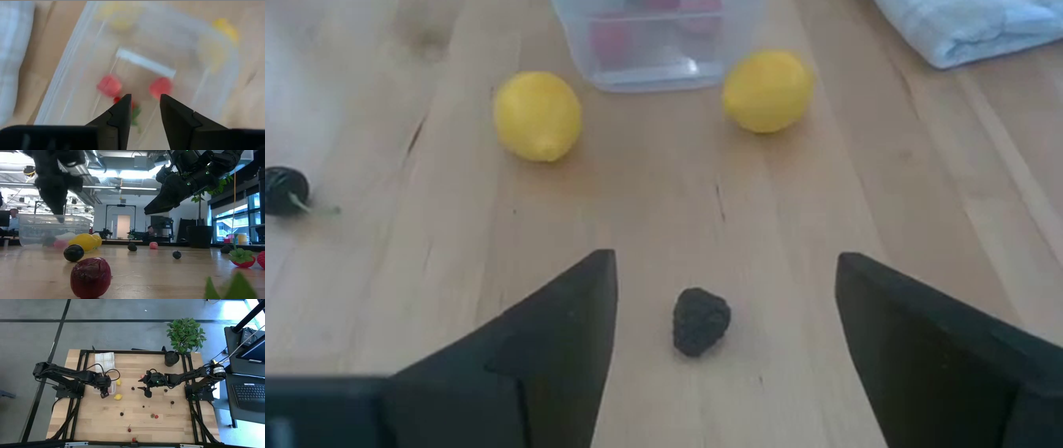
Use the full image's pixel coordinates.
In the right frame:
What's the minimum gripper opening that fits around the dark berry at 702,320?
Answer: I'd estimate 2.2 centimeters.
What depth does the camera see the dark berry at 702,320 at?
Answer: It's 20.9 centimeters away.
